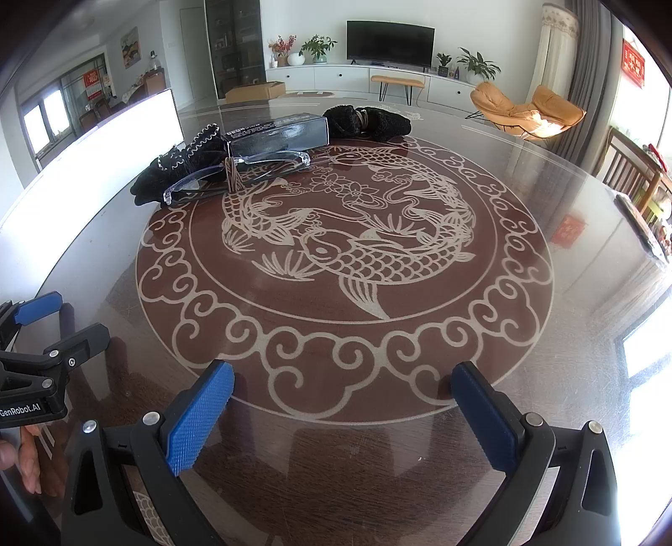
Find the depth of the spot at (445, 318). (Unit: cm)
12.9 centimetres
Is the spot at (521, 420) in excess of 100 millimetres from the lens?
No
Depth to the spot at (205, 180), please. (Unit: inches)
8.1 inches
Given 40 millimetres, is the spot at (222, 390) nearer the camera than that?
No
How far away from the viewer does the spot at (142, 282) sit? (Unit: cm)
14.3 centimetres
